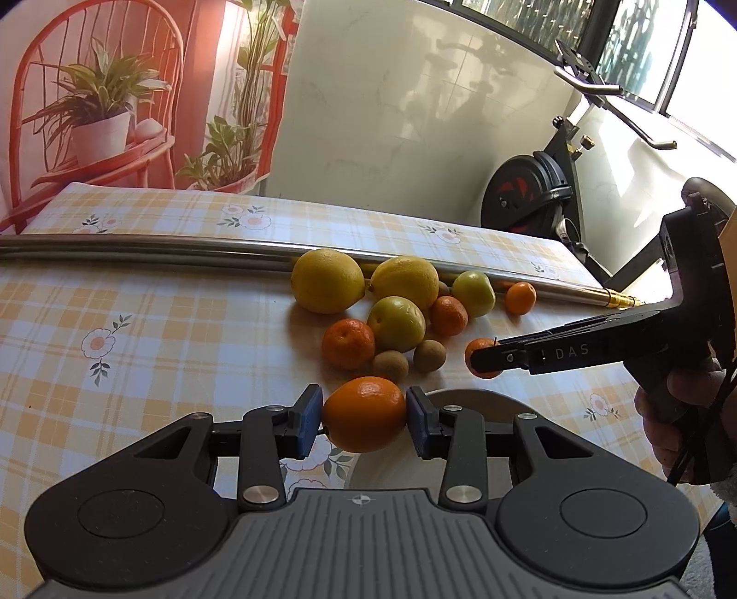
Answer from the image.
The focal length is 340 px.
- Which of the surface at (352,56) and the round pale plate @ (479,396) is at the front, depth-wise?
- the round pale plate @ (479,396)
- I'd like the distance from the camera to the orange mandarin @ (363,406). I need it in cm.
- 12.3 cm
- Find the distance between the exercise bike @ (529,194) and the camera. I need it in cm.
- 114.5 cm
